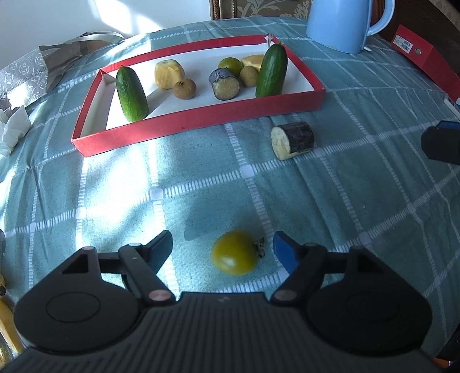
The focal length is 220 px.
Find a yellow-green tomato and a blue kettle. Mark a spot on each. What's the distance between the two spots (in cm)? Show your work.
Yellow-green tomato: at (234, 252), depth: about 14.5 cm
Blue kettle: at (341, 22), depth: about 31.8 cm
Gap across the image: about 47.7 cm
Depth gap = 31.8 - 14.5 = 17.3 cm
Distance = sqrt(gap across the image^2 + depth gap^2) = sqrt(47.7^2 + 17.3^2) = 50.7 cm
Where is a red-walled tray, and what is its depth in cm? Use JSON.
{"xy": [184, 119], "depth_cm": 21.9}
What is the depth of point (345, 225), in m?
0.177
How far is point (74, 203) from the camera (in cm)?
19.5
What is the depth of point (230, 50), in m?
0.327
